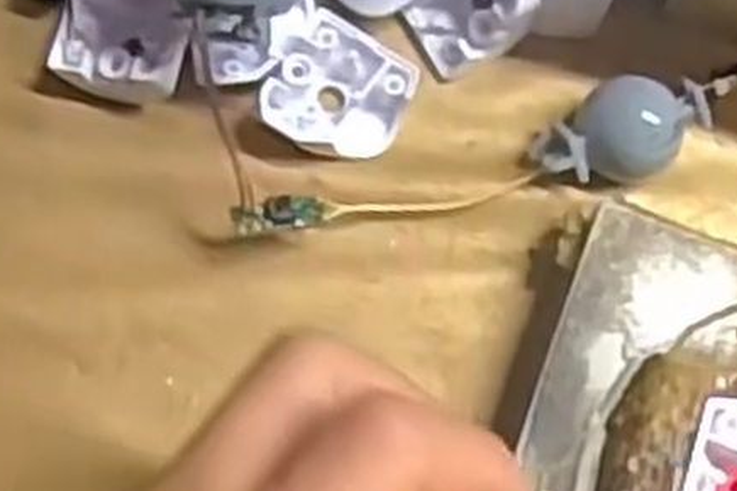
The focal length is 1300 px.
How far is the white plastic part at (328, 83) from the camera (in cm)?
31.4
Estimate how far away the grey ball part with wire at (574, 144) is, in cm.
30.8
